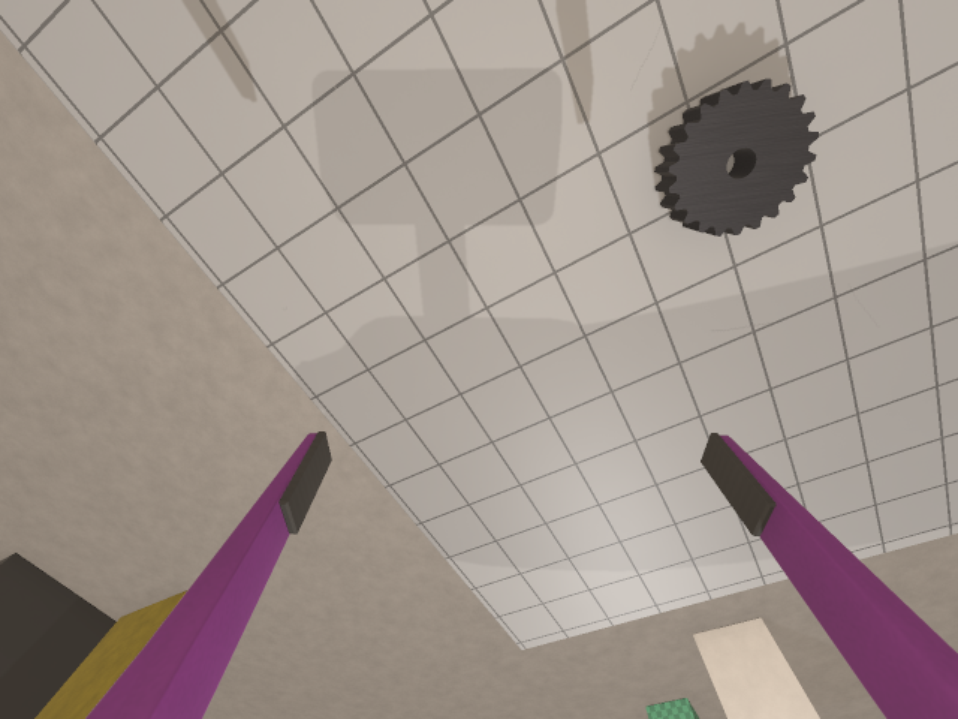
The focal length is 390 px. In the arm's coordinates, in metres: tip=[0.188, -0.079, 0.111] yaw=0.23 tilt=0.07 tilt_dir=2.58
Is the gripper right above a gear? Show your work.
Gear: pixel (755, 168)
Where the gripper would land: (510, 341)
Offset right in the picture ~ 0.071 m
Offset up in the picture ~ 0.062 m
Picture right, in the arm's axes = (cos(yaw), sin(yaw)) = (cos(0.23), sin(0.23)) = (0.974, 0.228)
Picture up, in the arm's axes = (-sin(yaw), cos(yaw)) = (-0.228, 0.974)
Move = offset right * picture right + offset up * picture up = 0.071 * (0.974, 0.228) + 0.062 * (-0.228, 0.974) = (0.055, 0.077) m
Goal = tip + move = (0.188, -0.079) + (0.055, 0.077) = (0.243, -0.002) m
Distance to move = sqrt(0.055**2 + 0.077**2) = 0.095 m
Lined up (within 0.02 m)? 0.095 >= 0.02, so no
